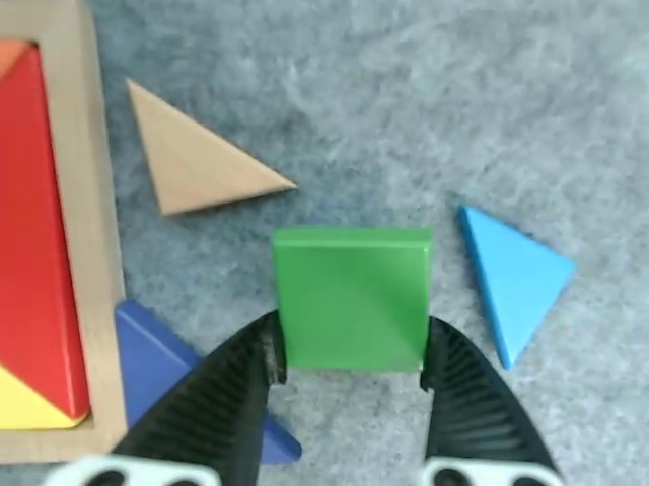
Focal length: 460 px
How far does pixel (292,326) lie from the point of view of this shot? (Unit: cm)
11.0 centimeters

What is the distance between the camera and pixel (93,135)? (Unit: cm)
11.4 centimeters

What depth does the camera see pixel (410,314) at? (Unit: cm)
10.5 centimeters

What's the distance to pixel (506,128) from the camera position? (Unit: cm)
12.3 centimeters

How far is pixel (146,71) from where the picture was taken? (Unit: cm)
11.7 centimeters

